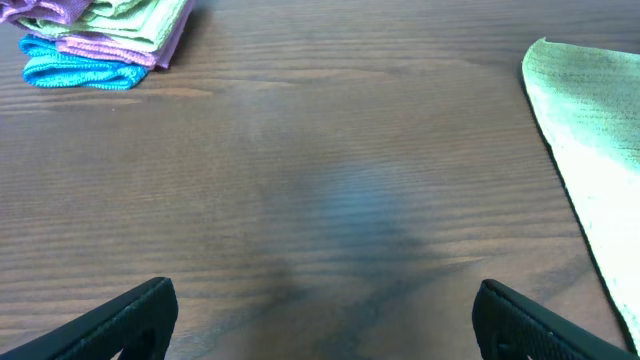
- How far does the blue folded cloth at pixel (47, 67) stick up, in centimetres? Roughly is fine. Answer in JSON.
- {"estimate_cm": 4}
